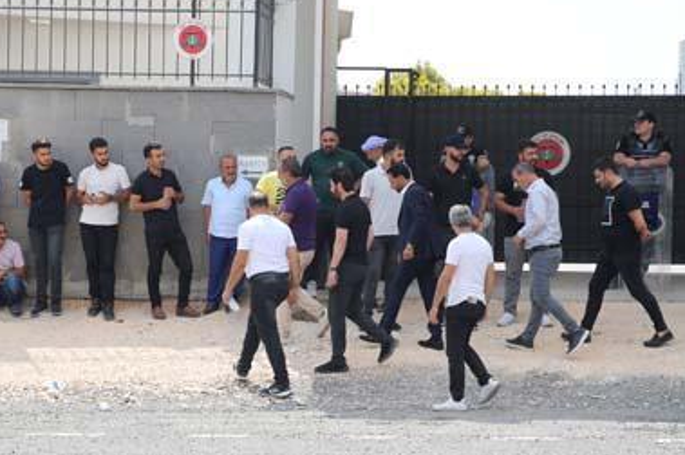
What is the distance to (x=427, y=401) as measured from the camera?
43.8ft

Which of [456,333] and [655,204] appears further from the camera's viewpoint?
[655,204]

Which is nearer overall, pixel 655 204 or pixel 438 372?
pixel 438 372

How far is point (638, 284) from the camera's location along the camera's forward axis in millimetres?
15219

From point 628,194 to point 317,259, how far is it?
414 centimetres

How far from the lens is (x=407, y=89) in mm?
23548

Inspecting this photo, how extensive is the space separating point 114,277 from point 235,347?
98.2 inches

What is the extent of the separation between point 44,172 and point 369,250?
3.81 meters

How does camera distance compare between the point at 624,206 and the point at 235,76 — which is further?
the point at 235,76

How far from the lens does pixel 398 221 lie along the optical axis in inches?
631

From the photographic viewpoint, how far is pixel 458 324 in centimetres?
1276

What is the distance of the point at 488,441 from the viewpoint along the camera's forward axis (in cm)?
1114

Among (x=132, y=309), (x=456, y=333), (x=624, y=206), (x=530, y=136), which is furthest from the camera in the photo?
(x=530, y=136)

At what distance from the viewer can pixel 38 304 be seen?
17557 millimetres

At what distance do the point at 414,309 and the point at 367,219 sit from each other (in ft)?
11.9

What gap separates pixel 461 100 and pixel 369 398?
8880 millimetres

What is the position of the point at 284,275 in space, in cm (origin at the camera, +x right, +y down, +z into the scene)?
(-47, 39, 1357)

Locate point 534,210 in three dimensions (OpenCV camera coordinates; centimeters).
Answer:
(178, -16, 1553)

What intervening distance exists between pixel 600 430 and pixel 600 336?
476cm

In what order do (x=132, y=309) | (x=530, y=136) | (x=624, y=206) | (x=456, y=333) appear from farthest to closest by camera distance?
(x=530, y=136) → (x=132, y=309) → (x=624, y=206) → (x=456, y=333)

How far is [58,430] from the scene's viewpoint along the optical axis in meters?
11.5

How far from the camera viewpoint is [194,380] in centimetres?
1437

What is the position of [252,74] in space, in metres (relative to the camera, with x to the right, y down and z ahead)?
(-1.03, -1.73, 18.89)
